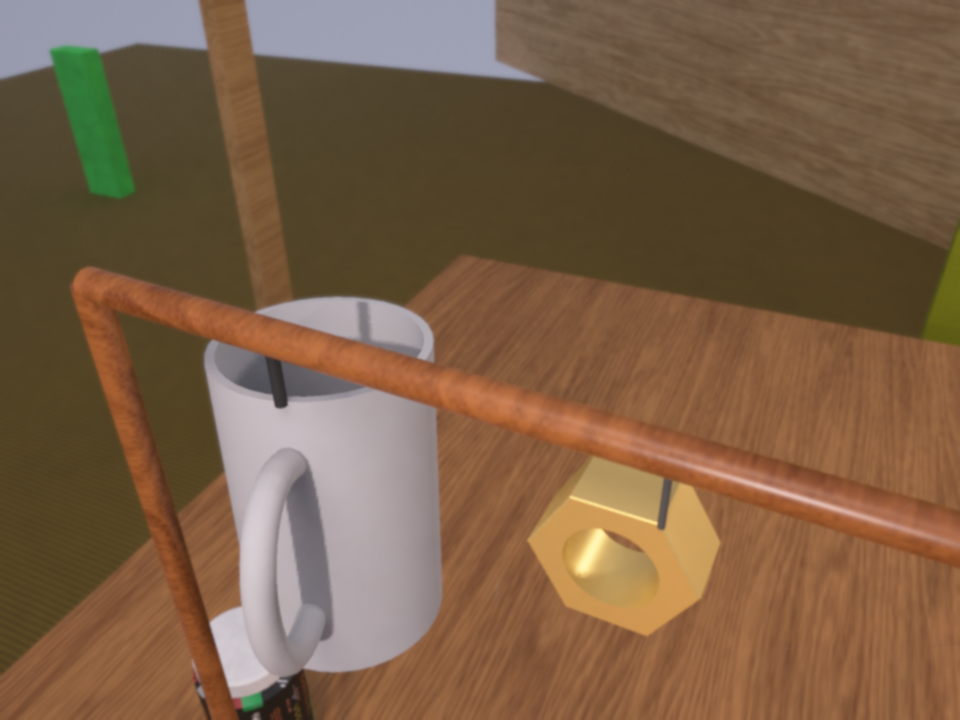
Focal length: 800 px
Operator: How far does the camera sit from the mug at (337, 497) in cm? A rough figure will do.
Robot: About 24 cm
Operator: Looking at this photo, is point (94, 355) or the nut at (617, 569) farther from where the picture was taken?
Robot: Point (94, 355)
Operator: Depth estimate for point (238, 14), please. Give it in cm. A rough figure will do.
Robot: About 145 cm
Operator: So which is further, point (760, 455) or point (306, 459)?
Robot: Point (306, 459)
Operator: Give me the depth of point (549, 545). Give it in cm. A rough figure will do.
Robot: About 20 cm
